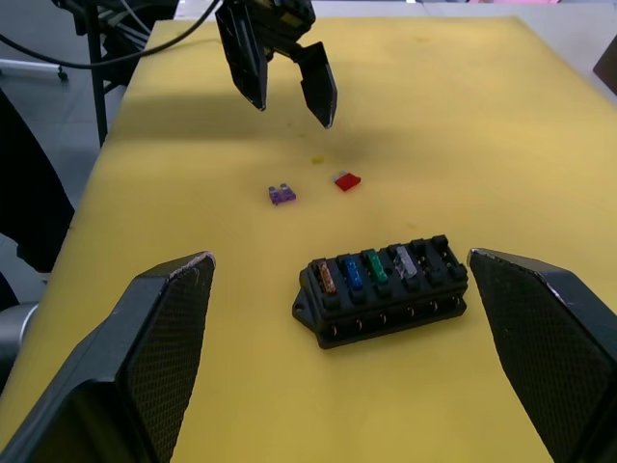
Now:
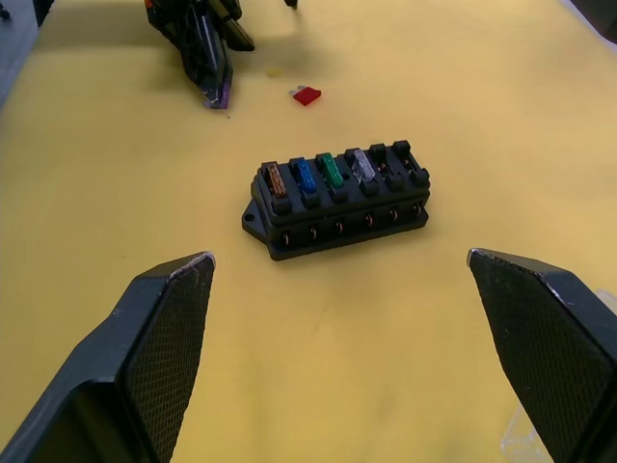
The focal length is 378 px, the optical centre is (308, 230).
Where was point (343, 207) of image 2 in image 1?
[387, 302]
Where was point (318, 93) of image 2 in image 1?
[358, 179]
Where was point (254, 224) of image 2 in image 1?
[303, 312]
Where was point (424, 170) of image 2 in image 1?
[462, 265]
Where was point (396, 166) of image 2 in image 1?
[435, 260]
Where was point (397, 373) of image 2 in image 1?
out of view
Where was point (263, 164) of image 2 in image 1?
[314, 261]
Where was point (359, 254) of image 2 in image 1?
[401, 343]
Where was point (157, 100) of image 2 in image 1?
[214, 188]
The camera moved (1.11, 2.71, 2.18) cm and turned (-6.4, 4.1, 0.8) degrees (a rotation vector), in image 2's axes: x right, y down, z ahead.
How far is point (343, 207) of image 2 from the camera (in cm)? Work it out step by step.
Same point in image 1: (387, 302)
Lens distortion: small
Corrected for the turn = (387, 302) rotated by (6.4, -4.1, -0.8) degrees = (359, 257)
Disparity in y = 257 - 207 = 50 px
Pixels from centre = 257 - 230 = 27 px
Depth = (focal length * move down - pixels from centre * move ahead) / disparity = (378 * 2.71 - 27 * 2.18) / 50 = (1024.38 - 58.86) / 50 = 965.52 / 50 = 19.3 cm
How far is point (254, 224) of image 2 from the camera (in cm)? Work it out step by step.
Same point in image 1: (303, 312)
Lens distortion: small
Corrected for the turn = (303, 312) rotated by (6.4, -4.1, -0.8) degrees = (277, 269)
Disparity in y = 269 - 224 = 45 px
Pixels from centre = 269 - 230 = 39 px
Depth = (focal length * move down - pixels from centre * move ahead) / disparity = (378 * 2.71 - 39 * 2.18) / 45 = (1024.38 - 85.02) / 45 = 939.36 / 45 = 20.9 cm
